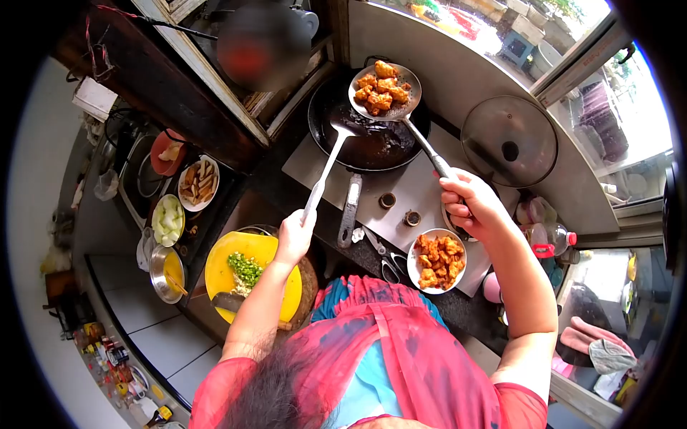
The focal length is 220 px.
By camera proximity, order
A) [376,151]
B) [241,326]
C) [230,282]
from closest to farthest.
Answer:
1. [241,326]
2. [376,151]
3. [230,282]

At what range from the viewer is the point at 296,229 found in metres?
0.398

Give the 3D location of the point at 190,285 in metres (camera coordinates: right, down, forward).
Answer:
(-0.583, 0.249, 0.652)

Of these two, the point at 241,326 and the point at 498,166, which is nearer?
the point at 241,326

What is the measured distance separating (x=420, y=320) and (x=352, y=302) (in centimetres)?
17.4

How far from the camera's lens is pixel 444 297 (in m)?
0.623

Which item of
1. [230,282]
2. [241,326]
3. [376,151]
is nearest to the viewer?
[241,326]

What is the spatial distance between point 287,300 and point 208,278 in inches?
11.84

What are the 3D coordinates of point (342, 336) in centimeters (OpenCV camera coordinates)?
(-0.4, 15.1, 25.7)

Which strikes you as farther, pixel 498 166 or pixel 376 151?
pixel 498 166

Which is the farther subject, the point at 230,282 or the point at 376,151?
the point at 230,282

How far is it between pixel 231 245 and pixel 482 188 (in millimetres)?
703

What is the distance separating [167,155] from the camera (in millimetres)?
676

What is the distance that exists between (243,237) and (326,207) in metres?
0.441

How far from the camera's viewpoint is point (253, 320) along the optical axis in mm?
342

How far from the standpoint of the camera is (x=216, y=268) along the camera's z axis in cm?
64.7

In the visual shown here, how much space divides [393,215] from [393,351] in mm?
482

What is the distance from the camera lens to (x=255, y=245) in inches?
26.07

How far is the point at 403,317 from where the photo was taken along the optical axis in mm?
299

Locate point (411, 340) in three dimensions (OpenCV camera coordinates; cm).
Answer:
(8.6, 15.6, 24.4)

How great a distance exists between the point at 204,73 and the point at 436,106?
65.3cm

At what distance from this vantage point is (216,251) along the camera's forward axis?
65.6 cm

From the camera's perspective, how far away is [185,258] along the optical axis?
612mm
